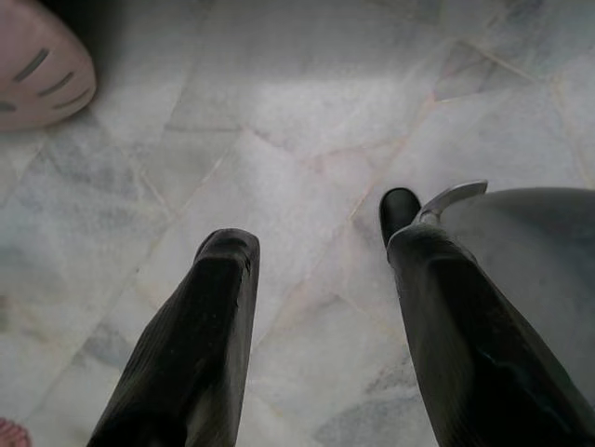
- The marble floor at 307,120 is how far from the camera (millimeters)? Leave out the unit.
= 638
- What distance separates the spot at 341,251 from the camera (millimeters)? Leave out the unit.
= 642
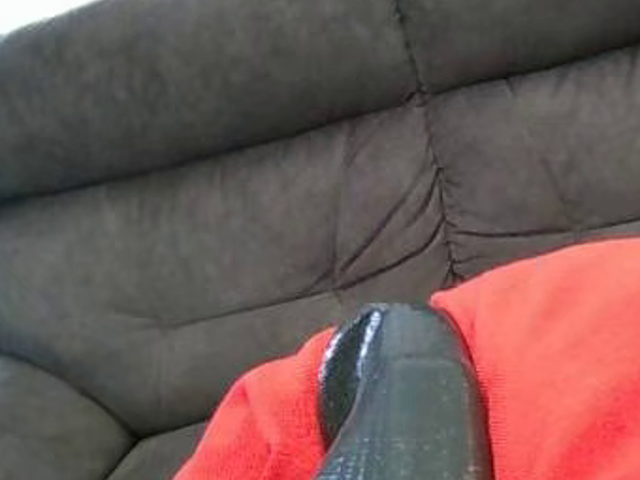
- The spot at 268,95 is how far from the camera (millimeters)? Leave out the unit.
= 922
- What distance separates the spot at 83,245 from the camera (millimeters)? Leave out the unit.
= 1005
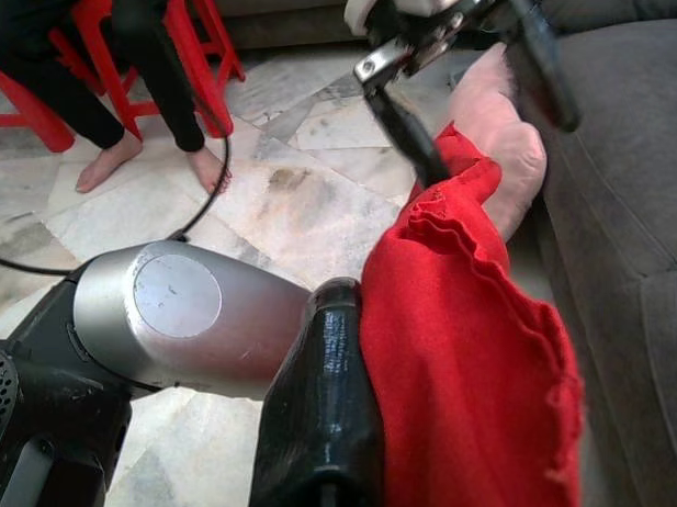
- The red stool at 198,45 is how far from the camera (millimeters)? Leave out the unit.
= 1187
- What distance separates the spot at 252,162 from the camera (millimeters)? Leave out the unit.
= 1274
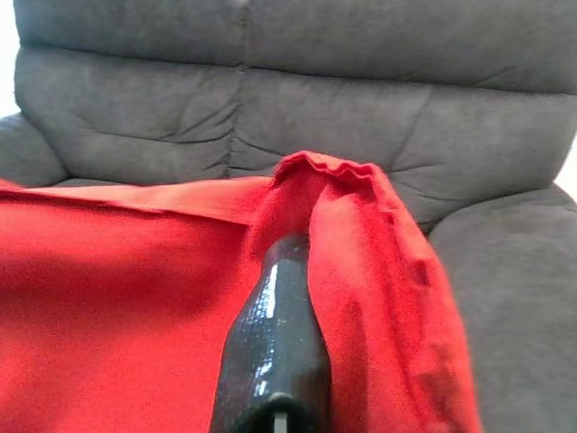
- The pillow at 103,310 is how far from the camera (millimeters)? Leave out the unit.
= 109
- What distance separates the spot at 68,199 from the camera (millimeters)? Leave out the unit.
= 107
